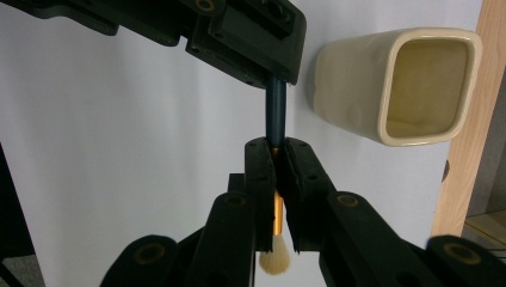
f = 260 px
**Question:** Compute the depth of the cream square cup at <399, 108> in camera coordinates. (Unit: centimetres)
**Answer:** 25.3

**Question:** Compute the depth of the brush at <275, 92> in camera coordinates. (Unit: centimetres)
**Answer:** 8.8

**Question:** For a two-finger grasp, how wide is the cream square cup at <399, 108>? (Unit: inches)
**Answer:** 3.1

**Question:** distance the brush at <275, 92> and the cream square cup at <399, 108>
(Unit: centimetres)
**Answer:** 21.5

